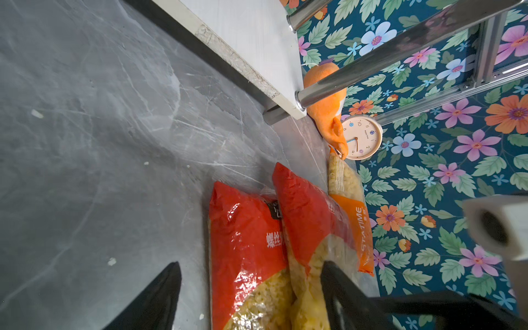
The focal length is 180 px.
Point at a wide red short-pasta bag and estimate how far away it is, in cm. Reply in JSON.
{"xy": [252, 293], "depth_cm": 16.6}
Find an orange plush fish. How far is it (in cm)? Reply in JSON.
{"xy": [325, 111], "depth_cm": 42.6}
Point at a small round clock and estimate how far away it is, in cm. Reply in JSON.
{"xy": [362, 128], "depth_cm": 53.1}
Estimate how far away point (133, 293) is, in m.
0.14
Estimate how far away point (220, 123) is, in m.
0.24
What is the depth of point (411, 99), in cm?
68.7
